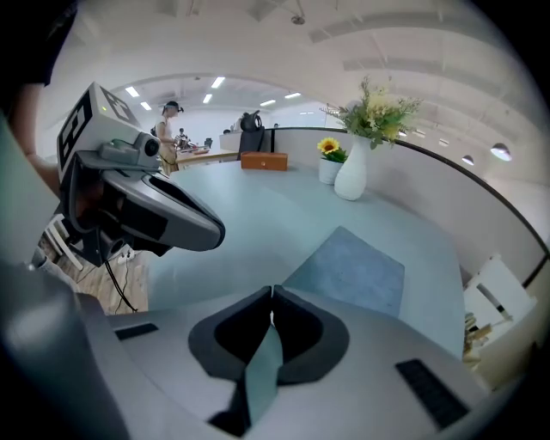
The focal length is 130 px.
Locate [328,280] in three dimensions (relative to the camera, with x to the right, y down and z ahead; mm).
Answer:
(70, 72, 150)

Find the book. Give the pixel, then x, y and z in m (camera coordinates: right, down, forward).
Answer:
(352,270), at (0.112, 0.066, 0.163)

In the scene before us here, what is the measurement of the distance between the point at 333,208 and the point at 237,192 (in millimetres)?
287

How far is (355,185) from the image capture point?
357 mm

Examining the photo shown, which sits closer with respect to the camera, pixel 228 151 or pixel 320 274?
pixel 320 274

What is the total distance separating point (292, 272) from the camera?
17.5 cm

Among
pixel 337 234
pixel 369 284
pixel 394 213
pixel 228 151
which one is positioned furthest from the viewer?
pixel 228 151

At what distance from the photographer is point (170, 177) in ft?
1.79

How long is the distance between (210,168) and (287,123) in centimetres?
514.8

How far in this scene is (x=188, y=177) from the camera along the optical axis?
52.9 centimetres

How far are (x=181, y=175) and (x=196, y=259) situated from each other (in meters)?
0.59

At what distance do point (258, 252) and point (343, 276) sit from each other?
0.13 meters

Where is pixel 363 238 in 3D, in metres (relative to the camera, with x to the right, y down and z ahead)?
(0.189, 0.031, 0.240)

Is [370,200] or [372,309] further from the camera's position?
[370,200]

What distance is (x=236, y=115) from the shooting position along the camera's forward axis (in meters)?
4.01

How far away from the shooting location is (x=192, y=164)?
120.9cm

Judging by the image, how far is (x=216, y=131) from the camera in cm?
410.6

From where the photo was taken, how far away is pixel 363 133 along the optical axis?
277mm
